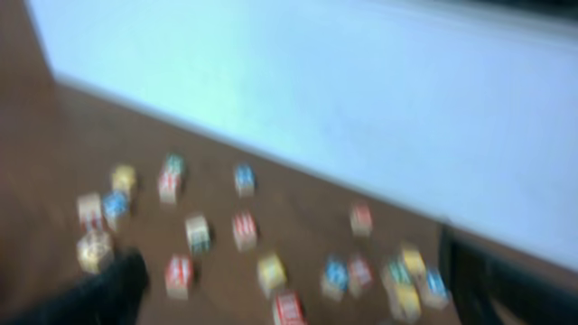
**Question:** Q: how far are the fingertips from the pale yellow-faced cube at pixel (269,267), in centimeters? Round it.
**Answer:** The distance from the fingertips to the pale yellow-faced cube at pixel (269,267) is 35 centimeters.

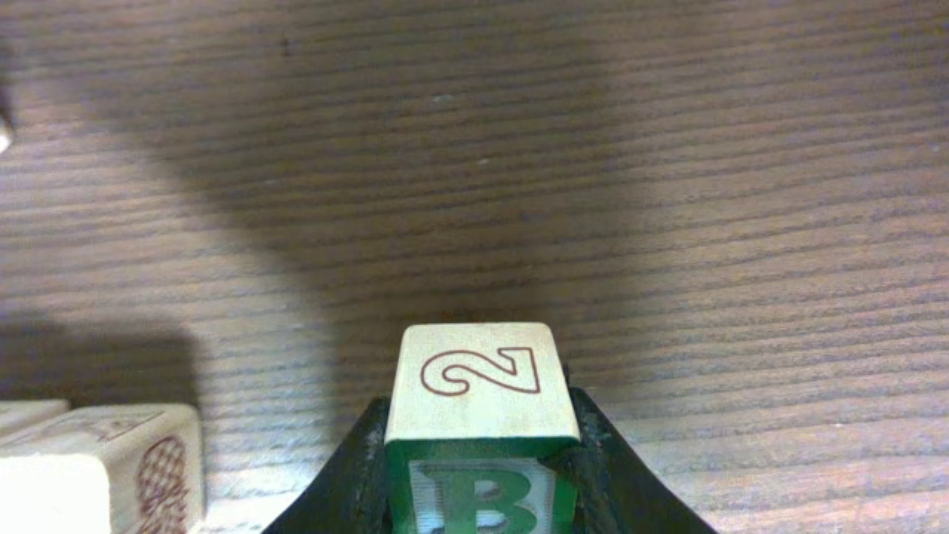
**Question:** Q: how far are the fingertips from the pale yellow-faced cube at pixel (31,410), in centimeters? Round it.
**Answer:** The distance from the fingertips to the pale yellow-faced cube at pixel (31,410) is 10 centimeters.

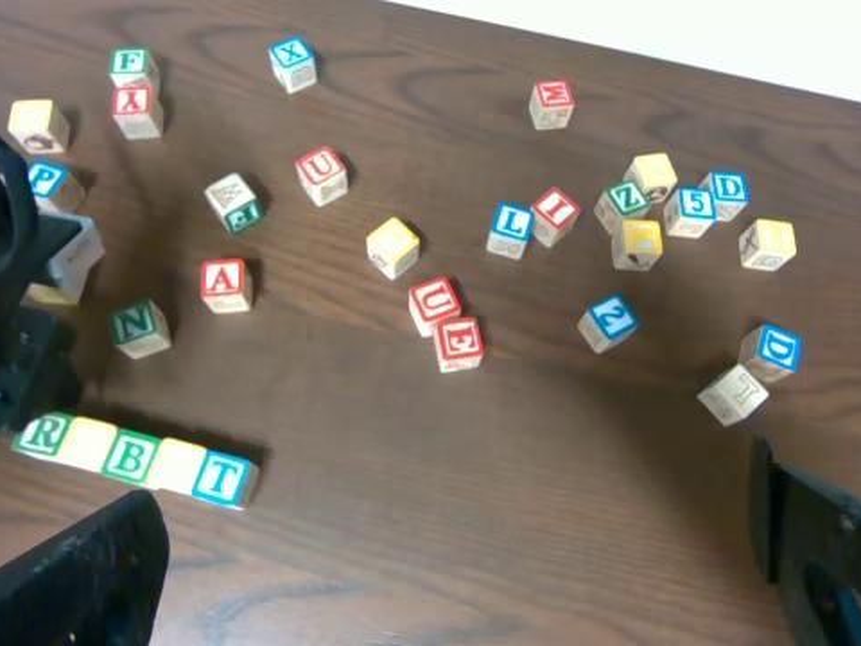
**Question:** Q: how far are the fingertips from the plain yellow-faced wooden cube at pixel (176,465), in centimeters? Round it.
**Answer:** The distance from the fingertips to the plain yellow-faced wooden cube at pixel (176,465) is 33 centimeters.

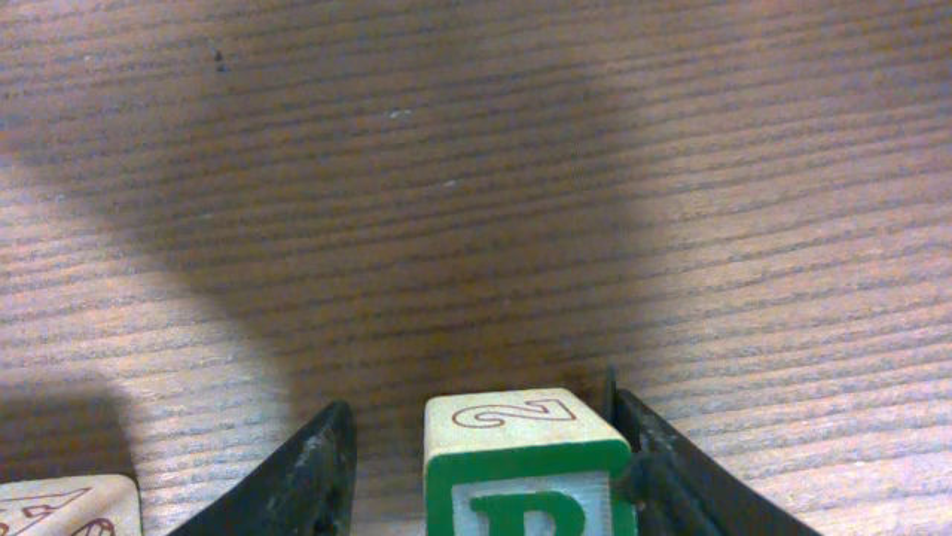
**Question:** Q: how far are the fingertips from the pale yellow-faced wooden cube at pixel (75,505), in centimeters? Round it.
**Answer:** The distance from the fingertips to the pale yellow-faced wooden cube at pixel (75,505) is 7 centimeters.

